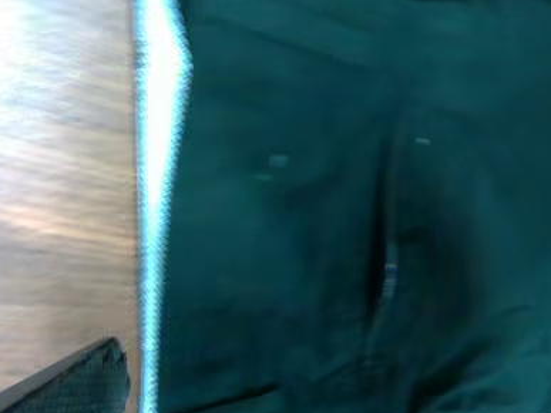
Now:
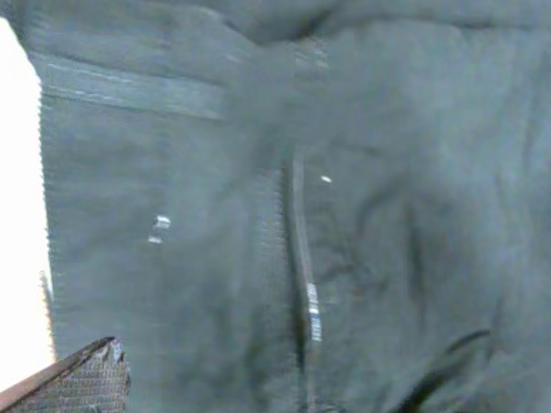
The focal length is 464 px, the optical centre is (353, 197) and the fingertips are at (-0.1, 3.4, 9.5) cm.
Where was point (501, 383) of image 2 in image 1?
[531, 362]
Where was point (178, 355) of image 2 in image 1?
[265, 293]
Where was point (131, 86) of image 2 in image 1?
[285, 20]
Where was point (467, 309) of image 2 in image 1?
[516, 285]
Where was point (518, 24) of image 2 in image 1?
out of view
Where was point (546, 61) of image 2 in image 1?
out of view
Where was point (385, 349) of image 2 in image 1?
[440, 313]
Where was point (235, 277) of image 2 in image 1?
[330, 225]
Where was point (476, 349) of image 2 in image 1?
[516, 323]
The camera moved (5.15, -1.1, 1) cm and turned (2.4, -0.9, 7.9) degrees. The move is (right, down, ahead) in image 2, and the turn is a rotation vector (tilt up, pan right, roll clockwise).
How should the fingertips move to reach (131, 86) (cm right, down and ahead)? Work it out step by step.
Match in image 1: (285, 20)
Lens distortion: small
Corrected for the turn = (285, 20) rotated by (-2.4, 0.9, -7.9) degrees = (271, 53)
Disparity in x = 271 - 131 = 140 px
Pixels from centre = 271 - 353 = -82 px
Depth = (focal length * move right - pixels from centre * move ahead) / disparity = (464 * 5.15 - (-82) * 1) / 140 = (2389.6 - (-82)) / 140 = 2471.6 / 140 = 17.7 cm
Right of the camera = (x - centre x) * depth / focal length = (131 - 353) * 17.7 / 464 = -8.5 cm
Down from the camera = (y - centre y) * depth / focal length = (86 - 197) * 17.7 / 464 = -4.2 cm
From the fingertips = (right, down, depth) - fingertips = (-8.5, -4.2, 17.7) - (-0.1, 3.4, 9.5) = (-8.4, -7.6, 8.2) cm
Is that point where the fingertips would close? no
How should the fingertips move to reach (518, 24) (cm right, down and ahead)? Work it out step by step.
Match in image 1: out of view, so can't triangulate
Depth ≈ 26.5 cm
Right of the camera = (x - centre x) * depth / focal length = (518 - 353) * 26.5 / 464 = 9.4 cm
Down from the camera = (y - centre y) * depth / focal length = (24 - 197) * 26.5 / 464 = -9.9 cm
From the fingertips = (right, down, depth) - fingertips = (9.4, -9.9, 26.5) - (-0.1, 3.4, 9.5) = (9.5, -13.3, 17.0) cm
Is that point where the fingertips would close? no
